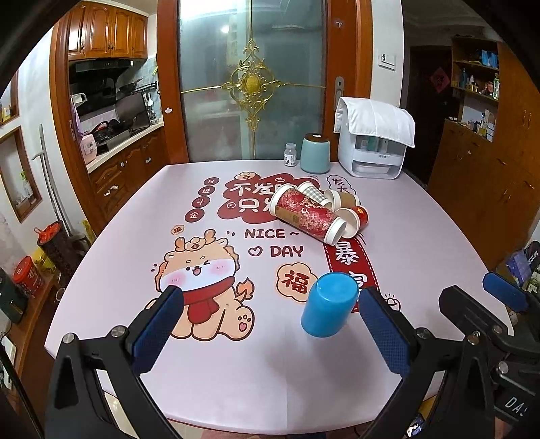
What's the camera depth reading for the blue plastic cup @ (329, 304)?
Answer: Relative to the camera, the blue plastic cup @ (329, 304) sits at a depth of 23.9 centimetres.
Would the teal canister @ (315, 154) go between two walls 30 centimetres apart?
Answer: Yes
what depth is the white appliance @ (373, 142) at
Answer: The white appliance @ (373, 142) sits 66.3 centimetres from the camera.
